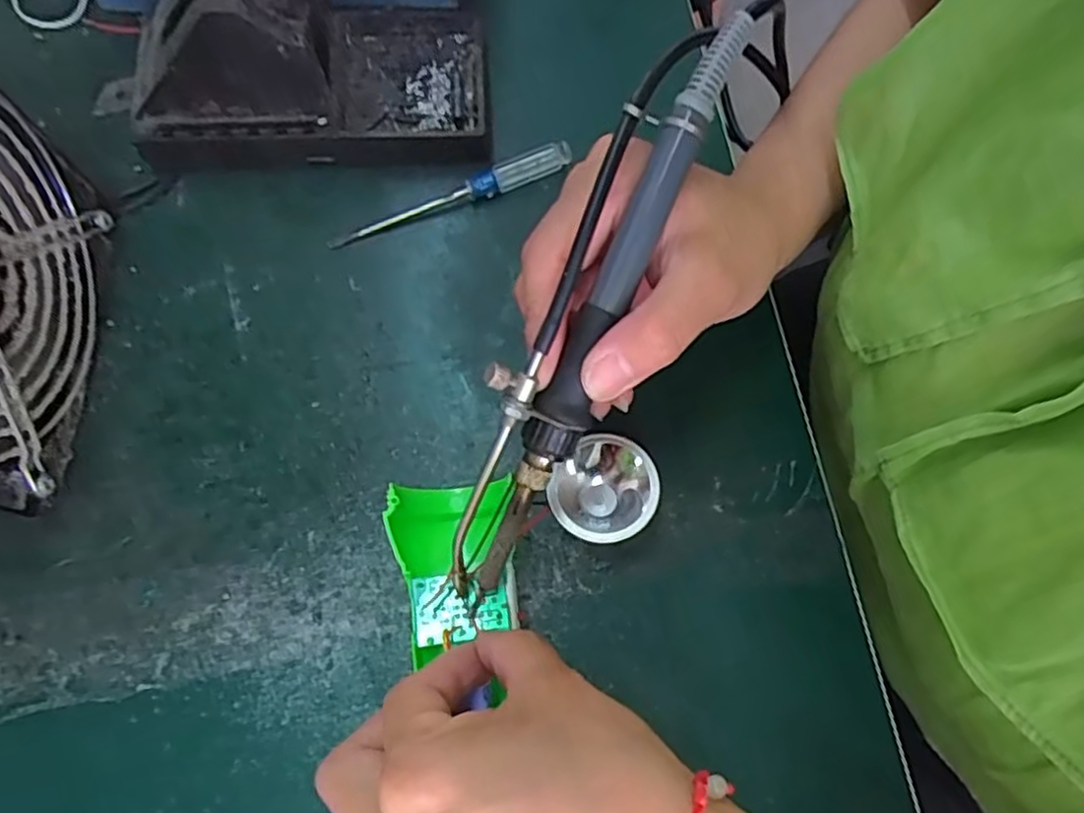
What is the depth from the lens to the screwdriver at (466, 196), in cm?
33.7
